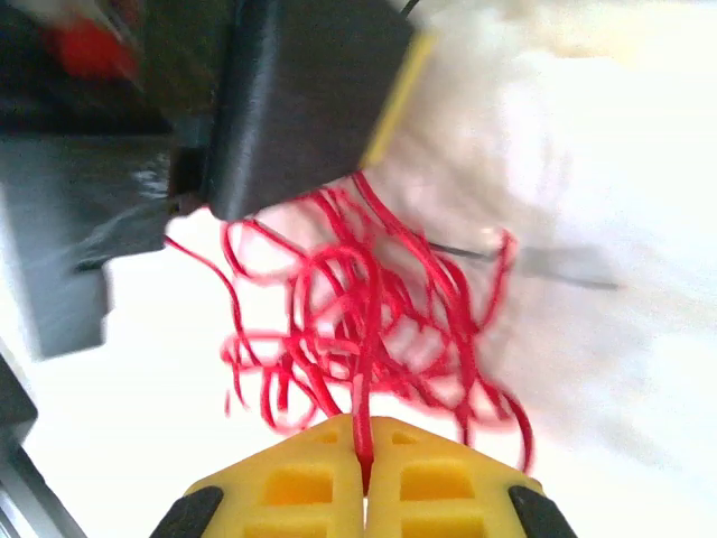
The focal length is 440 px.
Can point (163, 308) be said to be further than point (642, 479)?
Yes

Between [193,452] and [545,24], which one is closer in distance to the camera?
[545,24]

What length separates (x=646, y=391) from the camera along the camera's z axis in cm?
11.2

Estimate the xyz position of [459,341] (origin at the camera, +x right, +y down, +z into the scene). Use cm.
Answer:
(2.9, 1.9, 12.5)

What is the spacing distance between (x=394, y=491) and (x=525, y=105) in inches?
4.16

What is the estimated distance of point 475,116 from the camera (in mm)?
127

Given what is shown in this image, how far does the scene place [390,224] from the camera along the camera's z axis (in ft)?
0.44

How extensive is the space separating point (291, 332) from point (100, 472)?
5.17 inches

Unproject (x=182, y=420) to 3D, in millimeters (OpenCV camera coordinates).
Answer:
(-72, 60, 178)

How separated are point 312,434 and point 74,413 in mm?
180

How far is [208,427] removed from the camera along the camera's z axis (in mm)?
172

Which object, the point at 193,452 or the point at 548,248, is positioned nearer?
the point at 548,248

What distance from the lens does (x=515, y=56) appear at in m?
0.12

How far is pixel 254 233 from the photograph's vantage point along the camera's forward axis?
16.0cm

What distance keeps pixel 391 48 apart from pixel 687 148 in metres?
0.08

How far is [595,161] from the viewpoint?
115 millimetres

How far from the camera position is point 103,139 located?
49mm
